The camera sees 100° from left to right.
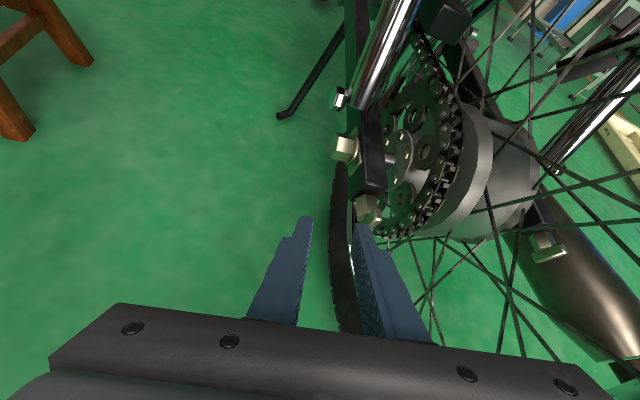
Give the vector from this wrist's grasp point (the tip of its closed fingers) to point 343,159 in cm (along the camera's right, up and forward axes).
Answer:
(1.4, 6.7, 6.1)

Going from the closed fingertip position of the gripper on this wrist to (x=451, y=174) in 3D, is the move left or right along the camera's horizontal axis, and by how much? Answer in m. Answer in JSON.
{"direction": "right", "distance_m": 0.097}

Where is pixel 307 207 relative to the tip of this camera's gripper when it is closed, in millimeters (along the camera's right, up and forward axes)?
(-37, 10, 385)

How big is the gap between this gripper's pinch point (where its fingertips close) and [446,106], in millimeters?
138

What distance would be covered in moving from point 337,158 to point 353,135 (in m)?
0.028

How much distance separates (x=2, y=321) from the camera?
13.18 inches

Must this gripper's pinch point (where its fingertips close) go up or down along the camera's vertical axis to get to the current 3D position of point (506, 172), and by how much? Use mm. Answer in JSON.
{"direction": "up", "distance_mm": 51}

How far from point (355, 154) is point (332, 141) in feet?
0.095

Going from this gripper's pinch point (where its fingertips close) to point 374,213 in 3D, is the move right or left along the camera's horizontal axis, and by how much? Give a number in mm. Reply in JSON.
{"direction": "right", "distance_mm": 36}

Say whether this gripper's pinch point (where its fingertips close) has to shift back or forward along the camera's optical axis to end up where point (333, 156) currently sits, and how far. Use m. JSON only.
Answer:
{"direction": "forward", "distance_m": 0.057}

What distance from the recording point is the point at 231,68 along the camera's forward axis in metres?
0.745

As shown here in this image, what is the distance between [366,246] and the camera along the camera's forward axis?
0.161 m

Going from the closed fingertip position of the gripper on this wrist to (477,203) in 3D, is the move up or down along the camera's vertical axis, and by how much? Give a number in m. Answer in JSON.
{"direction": "up", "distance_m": 0.023}

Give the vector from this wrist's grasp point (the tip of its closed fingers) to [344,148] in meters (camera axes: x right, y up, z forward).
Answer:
(0.014, 0.076, 0.051)

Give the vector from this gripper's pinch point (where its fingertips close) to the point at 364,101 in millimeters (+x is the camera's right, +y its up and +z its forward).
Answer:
(31, 117, 40)

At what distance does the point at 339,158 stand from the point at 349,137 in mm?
23

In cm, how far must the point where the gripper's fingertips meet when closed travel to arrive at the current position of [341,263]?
27.4

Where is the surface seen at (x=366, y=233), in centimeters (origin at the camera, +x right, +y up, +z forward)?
(3.2, -2.3, 18.2)

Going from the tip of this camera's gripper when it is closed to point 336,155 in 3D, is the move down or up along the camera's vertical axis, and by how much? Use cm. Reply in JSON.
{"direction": "up", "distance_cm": 7.0}

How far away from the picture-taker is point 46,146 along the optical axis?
462 mm
